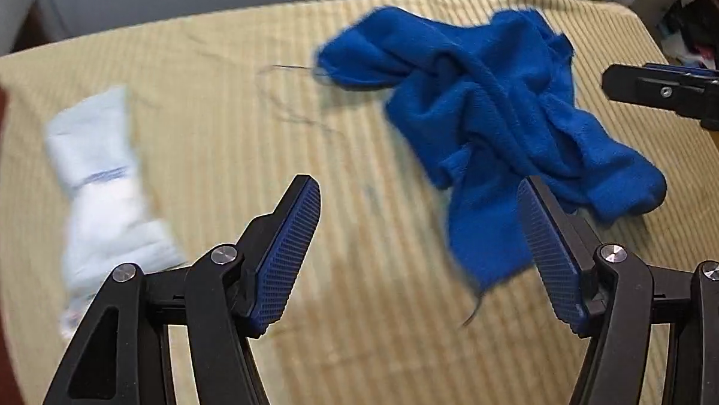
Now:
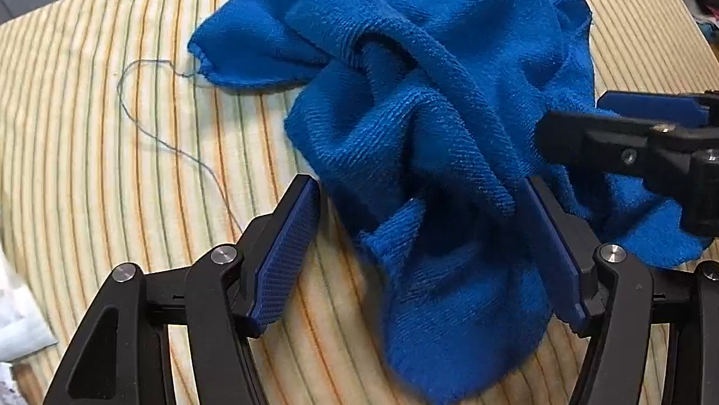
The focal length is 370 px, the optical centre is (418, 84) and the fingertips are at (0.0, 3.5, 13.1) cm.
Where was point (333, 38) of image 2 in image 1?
[422, 54]
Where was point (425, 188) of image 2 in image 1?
[471, 142]
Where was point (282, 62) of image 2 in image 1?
[379, 72]
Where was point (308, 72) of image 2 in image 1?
[397, 78]
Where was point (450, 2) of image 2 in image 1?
[480, 41]
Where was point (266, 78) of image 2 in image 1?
[373, 80]
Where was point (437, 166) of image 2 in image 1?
[478, 128]
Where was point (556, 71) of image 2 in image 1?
[547, 85]
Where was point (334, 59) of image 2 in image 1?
[417, 68]
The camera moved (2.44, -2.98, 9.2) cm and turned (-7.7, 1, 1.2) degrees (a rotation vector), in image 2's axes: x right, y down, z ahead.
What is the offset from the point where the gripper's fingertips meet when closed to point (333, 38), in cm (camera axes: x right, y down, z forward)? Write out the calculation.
In image 1: (422, 54)
Lens distortion: small
Without the rotation = (422, 54) rotated by (7.7, -1, -1.2) degrees = (414, 3)
Disparity in x = 414 − 333 = 81 px
Pixels from centre = 414 − 418 = -4 px
Depth = (focal length × move right − pixels from centre × move ahead) / disparity = (370 × 2.44 − (-4) × 9.2) / 81 = (902.8 − (-36.8)) / 81 = 939.6 / 81 = 11.6 cm
Right of the camera = (x − centre x) × depth / focal length = (333 − 418) × 11.6 / 370 = -2.7 cm
Down from the camera = (y − centre y) × depth / focal length = (38 − 84) × 11.6 / 370 = -1.4 cm
From the fingertips = (right, down, depth) − fingertips = (-2.7, -1.4, 11.6) − (0.0, 3.5, 13.1) = (-2.7, -4.9, -1.5) cm
Would closing now pinch that exact spot? no
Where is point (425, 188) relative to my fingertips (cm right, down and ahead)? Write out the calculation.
In image 1: (471, 142)
Lens distortion: small
Without the rotation = (471, 142) rotated by (7.7, -1, -1.2) degrees = (465, 91)
Disparity in y = 91 − 188 = -97 px
Pixels from centre = 91 − 84 = 7 px
Depth = (focal length × move down − pixels from centre × move ahead) / disparity = (370 × (-2.98) − 7 × 9.2) / (-97) = (-1102.6 − 64.4) / (-97) = -1167 / (-97) = 12.0 cm
Right of the camera = (x − centre x) × depth / focal length = (425 − 418) × 12.0 / 370 = 0.2 cm
Down from the camera = (y − centre y) × depth / focal length = (188 − 84) × 12.0 / 370 = 3.4 cm
From the fingertips = (right, down, depth) − fingertips = (0.2, 3.4, 12.0) − (0.0, 3.5, 13.1) = (0.2, -0.1, -1.1) cm
Would closing now pinch that exact spot? yes
